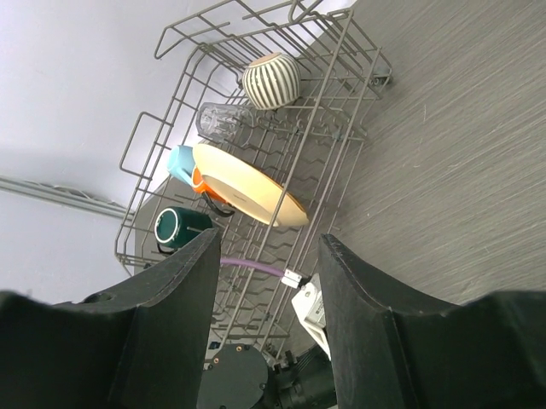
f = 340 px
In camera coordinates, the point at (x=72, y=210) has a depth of 997 mm.
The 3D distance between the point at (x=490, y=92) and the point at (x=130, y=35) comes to 634 mm.
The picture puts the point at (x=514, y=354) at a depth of 34 mm.
